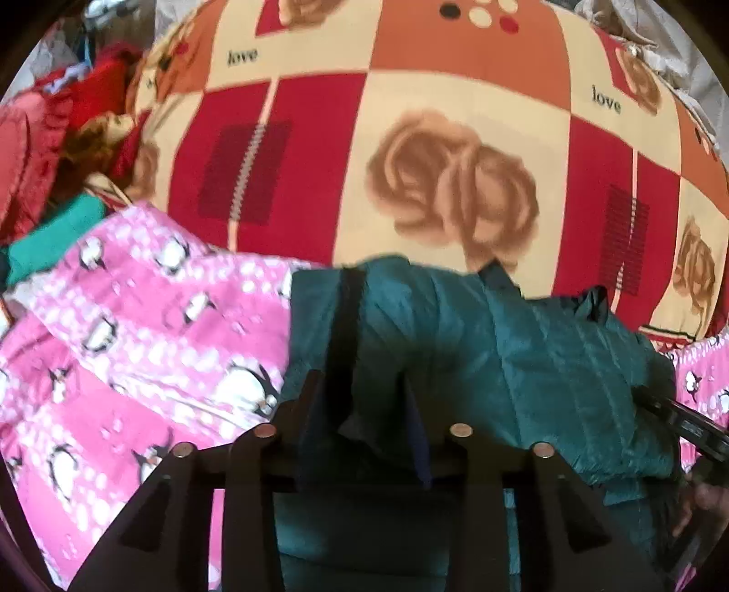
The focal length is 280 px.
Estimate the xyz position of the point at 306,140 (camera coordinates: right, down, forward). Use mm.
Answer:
(-70, -198, 289)

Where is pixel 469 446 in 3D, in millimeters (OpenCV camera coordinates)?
(30, 40, 69)

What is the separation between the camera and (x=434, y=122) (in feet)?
0.84

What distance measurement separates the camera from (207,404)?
0.17 meters

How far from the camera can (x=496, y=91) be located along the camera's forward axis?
0.748 feet

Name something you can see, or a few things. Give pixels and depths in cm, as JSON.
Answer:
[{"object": "pink penguin sheet", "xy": [136, 345], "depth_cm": 19.4}, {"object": "rose-patterned blanket", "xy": [455, 136], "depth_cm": 25.7}]

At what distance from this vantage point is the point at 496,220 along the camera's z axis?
0.903ft

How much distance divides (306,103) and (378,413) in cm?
35.1

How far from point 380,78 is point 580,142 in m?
0.26

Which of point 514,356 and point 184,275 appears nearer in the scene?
point 514,356

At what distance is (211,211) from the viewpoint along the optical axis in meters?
0.31

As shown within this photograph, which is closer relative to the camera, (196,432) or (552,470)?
(552,470)

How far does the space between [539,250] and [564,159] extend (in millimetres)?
123

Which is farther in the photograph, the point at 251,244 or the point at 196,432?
the point at 251,244

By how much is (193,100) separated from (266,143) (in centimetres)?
18.7

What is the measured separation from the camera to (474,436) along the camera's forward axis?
7.3 centimetres

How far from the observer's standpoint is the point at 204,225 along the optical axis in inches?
12.53

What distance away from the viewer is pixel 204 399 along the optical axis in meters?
0.17
